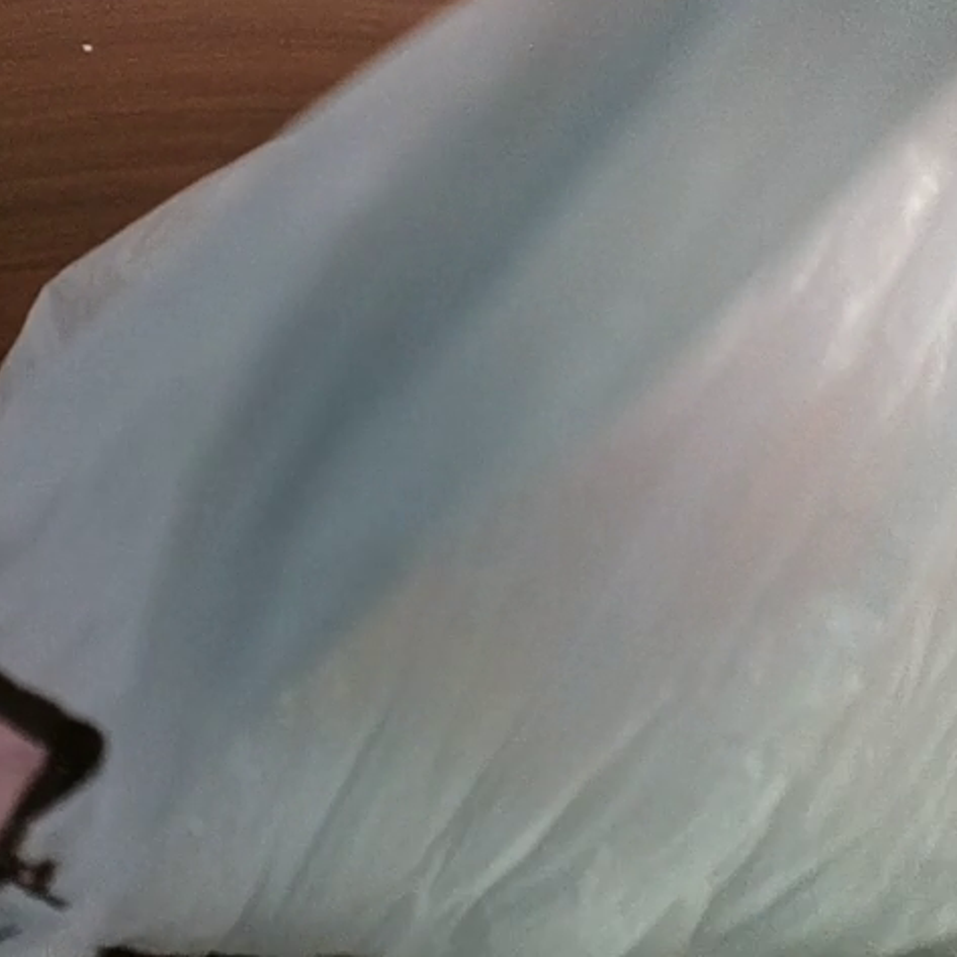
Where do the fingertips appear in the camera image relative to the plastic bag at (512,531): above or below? below
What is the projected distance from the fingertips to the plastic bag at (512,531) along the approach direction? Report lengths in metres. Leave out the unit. 0.072
